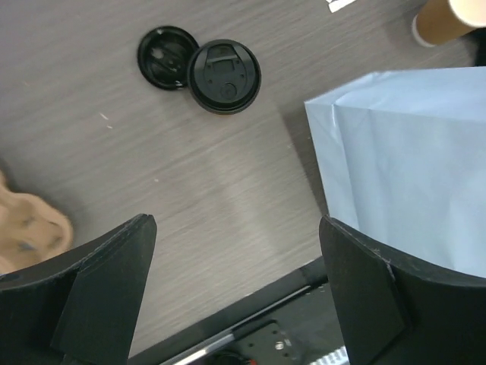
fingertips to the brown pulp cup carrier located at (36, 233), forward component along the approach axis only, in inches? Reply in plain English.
Ignoring sideways offset, the brown pulp cup carrier located at (36, 233) is ahead of the fingertips along the gripper's axis by 5.3 inches.
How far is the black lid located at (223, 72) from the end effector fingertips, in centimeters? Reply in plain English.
The black lid located at (223, 72) sits 24.8 centimeters from the gripper's fingertips.
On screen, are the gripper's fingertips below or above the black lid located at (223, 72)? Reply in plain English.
In the photo, the gripper's fingertips are below the black lid located at (223, 72).
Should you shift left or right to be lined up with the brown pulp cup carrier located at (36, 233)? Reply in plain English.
For alignment with the brown pulp cup carrier located at (36, 233), the direction of travel is left.
